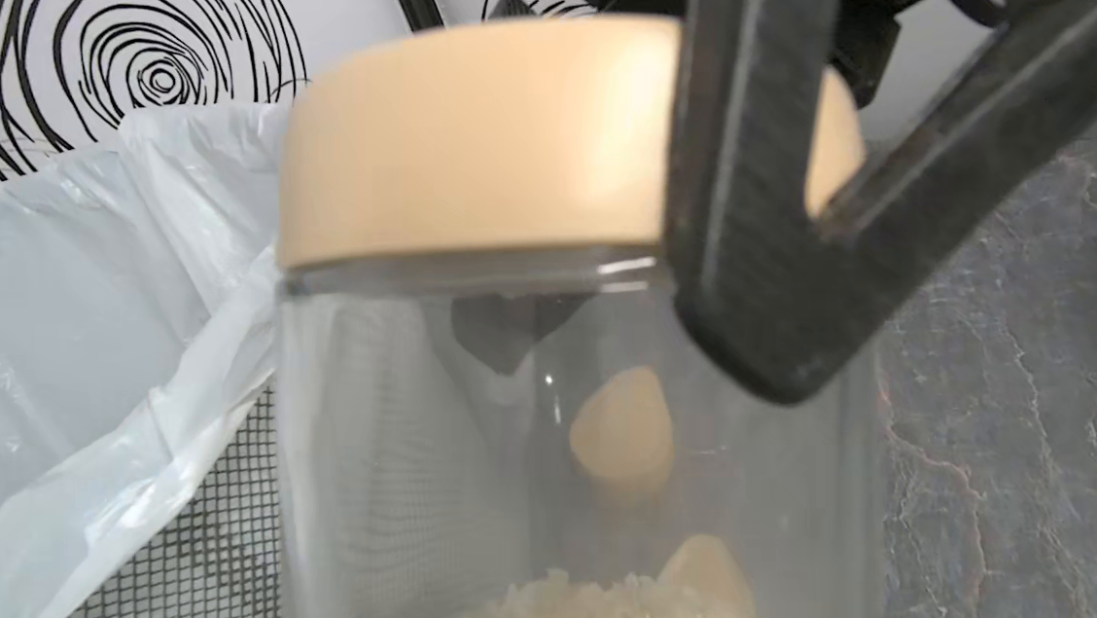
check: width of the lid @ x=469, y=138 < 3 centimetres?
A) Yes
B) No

A

